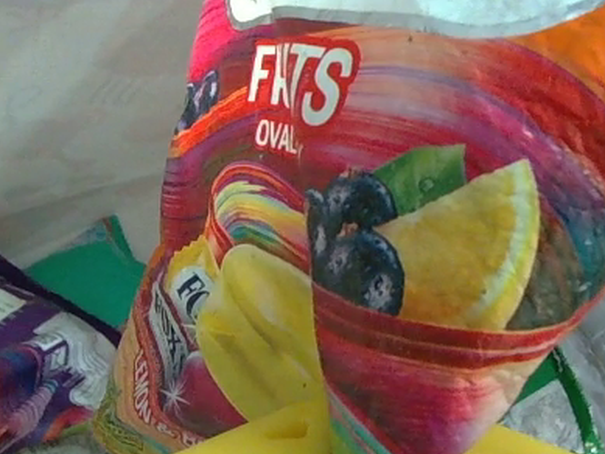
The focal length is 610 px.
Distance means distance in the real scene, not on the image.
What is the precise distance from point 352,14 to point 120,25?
17.3 cm

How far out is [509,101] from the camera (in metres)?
0.059

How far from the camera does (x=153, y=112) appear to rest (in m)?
0.292

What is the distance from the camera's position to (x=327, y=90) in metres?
0.080

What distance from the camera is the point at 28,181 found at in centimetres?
30.1

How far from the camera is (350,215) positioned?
7.0 centimetres

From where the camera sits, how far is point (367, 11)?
79 mm

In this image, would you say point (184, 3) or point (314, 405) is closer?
point (314, 405)

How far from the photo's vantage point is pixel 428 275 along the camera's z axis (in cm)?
6.1

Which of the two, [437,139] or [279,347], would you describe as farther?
[279,347]

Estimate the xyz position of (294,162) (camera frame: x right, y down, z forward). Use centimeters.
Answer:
(-0.1, -1.1, 10.2)

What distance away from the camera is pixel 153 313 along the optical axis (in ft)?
0.457

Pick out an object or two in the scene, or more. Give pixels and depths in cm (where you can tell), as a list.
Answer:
- glossy orange-pink flat snack packet (433,132): 6.5 cm
- green packet (92,279)

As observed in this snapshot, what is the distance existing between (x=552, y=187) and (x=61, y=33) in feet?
0.684

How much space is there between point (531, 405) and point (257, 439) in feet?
1.246

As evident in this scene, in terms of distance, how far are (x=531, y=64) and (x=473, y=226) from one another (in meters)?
0.017

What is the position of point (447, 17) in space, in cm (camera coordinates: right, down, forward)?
(1.7, -2.4, 6.7)
